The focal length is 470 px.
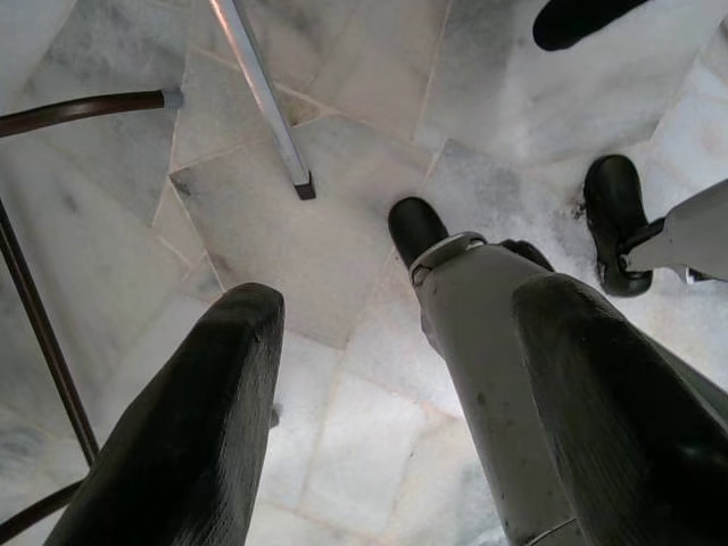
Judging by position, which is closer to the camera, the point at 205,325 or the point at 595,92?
the point at 205,325

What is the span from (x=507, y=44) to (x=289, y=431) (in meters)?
0.610

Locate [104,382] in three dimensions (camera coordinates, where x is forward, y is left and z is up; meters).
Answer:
(0.670, 0.391, -0.164)

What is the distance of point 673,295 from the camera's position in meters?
0.635

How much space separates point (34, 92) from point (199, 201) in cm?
25.2

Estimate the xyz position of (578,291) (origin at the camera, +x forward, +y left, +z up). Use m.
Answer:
(0.090, -0.041, -0.004)

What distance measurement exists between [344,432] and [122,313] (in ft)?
1.195

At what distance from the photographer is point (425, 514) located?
0.705m

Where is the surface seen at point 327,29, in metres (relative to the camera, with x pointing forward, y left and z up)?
(0.573, 0.053, 0.305)

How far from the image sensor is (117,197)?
2.029 feet

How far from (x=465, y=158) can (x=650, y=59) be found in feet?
0.859

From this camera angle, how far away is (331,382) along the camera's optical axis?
0.664m

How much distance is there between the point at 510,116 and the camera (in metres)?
0.593

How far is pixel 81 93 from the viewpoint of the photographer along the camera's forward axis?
59.3cm

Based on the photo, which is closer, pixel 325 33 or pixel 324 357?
pixel 325 33

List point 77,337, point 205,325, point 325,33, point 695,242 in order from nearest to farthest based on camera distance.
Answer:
1. point 205,325
2. point 695,242
3. point 325,33
4. point 77,337

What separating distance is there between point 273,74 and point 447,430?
1.805ft

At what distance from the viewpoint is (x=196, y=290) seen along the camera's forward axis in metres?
0.643

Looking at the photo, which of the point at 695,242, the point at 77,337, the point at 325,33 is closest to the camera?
the point at 695,242

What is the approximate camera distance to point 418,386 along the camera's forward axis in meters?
0.663

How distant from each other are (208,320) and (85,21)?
683 millimetres

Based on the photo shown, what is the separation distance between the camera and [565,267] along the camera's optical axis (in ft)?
2.068

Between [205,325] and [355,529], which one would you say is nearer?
[205,325]
